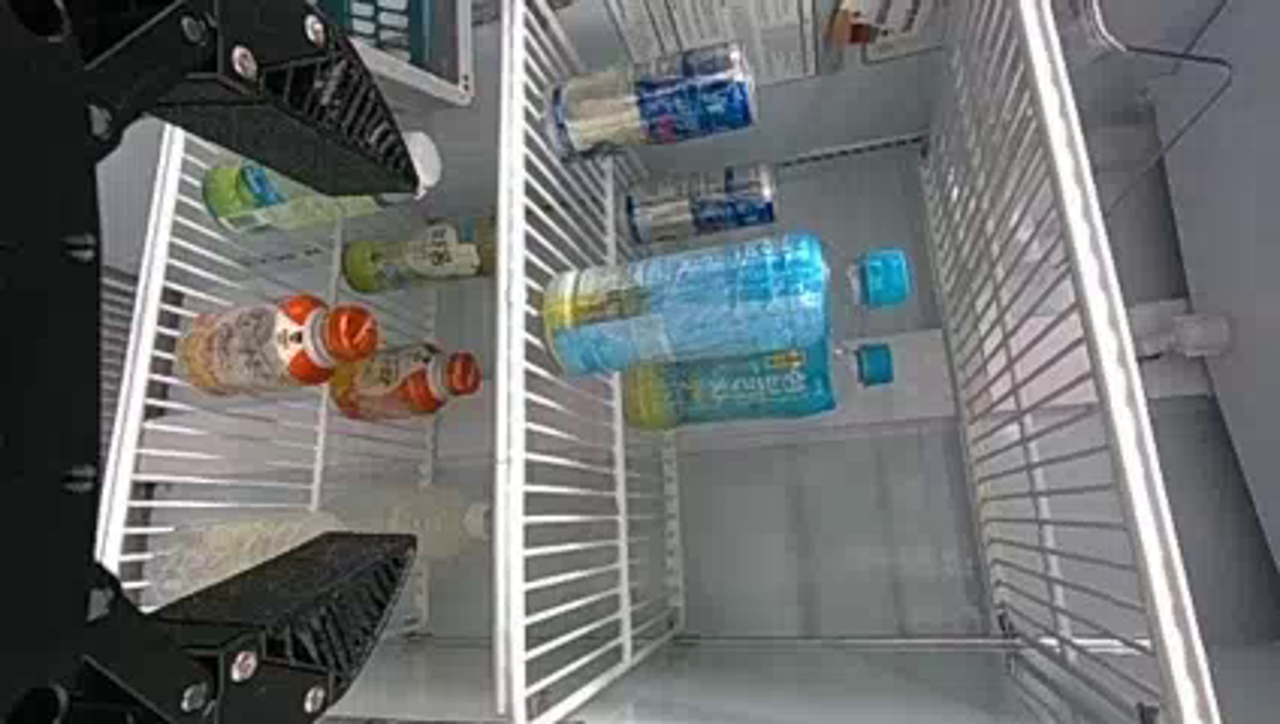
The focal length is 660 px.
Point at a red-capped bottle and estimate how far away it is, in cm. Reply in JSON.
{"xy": [264, 348], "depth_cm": 44.0}
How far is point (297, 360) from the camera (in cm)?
44.2
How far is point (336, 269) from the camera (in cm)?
61.4
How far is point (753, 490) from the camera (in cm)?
63.9
